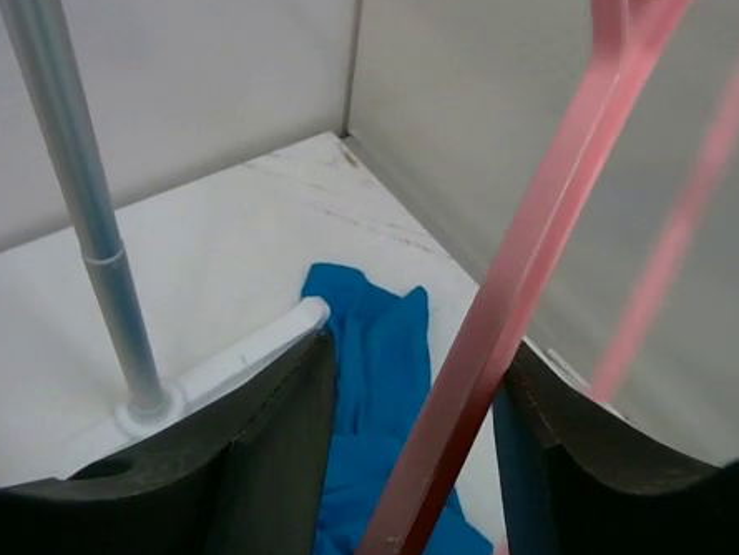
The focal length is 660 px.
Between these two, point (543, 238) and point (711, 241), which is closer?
point (543, 238)

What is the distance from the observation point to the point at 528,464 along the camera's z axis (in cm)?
8.3

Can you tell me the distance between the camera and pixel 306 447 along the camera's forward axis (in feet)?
0.37

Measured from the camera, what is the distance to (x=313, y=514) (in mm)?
118

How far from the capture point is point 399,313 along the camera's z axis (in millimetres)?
667

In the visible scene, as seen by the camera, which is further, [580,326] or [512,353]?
[580,326]

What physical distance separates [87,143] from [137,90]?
36.9 cm

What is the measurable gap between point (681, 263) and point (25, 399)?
1.902 ft

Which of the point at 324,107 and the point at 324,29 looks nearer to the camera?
the point at 324,29

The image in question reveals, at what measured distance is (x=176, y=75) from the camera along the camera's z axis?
0.67 meters

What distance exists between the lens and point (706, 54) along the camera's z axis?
44.1 cm

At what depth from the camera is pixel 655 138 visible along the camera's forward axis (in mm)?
506

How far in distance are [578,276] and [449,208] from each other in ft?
0.63

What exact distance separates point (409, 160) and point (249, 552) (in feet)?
2.46

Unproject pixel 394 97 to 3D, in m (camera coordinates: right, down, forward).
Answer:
(0.030, -0.212, 0.769)

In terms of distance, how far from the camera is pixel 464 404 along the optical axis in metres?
0.11

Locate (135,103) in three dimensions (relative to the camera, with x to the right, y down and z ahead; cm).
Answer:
(-23.0, -17.2, 66.7)
